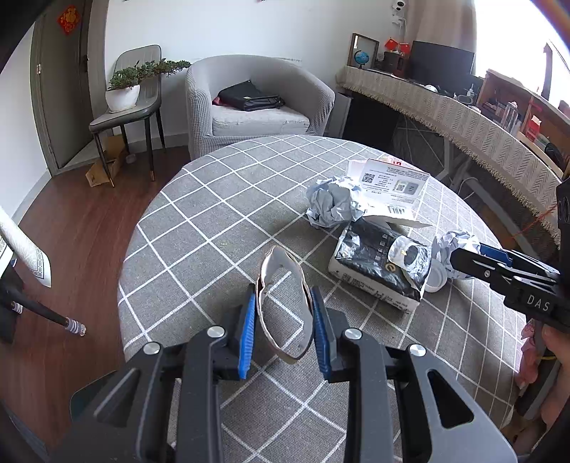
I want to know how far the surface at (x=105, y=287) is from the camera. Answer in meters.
0.609 meters

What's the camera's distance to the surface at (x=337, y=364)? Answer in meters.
0.066 meters

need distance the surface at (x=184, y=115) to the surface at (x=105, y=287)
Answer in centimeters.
121.8 centimeters

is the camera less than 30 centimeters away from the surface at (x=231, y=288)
yes

